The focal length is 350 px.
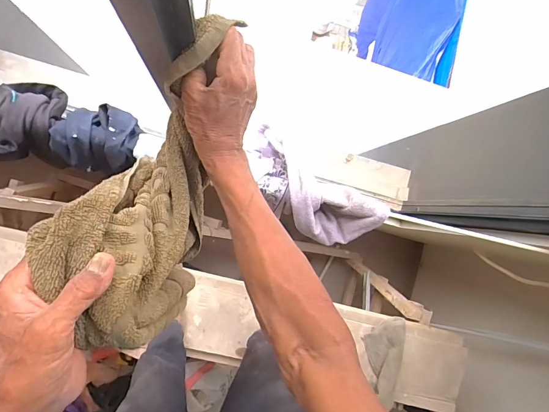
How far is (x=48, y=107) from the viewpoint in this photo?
0.844m

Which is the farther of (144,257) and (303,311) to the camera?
(303,311)

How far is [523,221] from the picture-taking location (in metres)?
0.775

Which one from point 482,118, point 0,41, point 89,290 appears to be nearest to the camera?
point 89,290

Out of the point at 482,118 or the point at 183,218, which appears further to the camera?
the point at 482,118

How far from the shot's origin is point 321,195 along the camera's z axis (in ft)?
2.863

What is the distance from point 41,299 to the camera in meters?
0.251

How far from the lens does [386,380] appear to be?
3.816ft

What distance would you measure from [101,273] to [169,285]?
16.2 cm

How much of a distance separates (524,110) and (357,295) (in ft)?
3.934

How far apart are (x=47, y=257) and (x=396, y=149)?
4.845 feet

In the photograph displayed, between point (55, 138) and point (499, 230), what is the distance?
3.612 feet

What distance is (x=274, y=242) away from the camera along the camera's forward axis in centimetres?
34.9

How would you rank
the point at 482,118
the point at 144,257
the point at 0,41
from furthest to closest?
1. the point at 0,41
2. the point at 482,118
3. the point at 144,257

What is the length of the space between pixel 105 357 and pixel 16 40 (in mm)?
1553

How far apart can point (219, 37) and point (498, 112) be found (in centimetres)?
94.0

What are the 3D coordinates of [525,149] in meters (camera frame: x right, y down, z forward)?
(0.609, -0.137, 0.841)

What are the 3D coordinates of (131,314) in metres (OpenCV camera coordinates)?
(-0.115, 0.086, 0.278)

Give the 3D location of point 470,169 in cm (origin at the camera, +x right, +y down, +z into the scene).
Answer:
(58.0, -10.9, 102.6)

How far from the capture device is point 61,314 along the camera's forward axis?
0.779ft

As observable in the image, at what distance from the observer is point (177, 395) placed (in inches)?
27.79

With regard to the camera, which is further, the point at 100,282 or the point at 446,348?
the point at 446,348

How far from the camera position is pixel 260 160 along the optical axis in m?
0.940
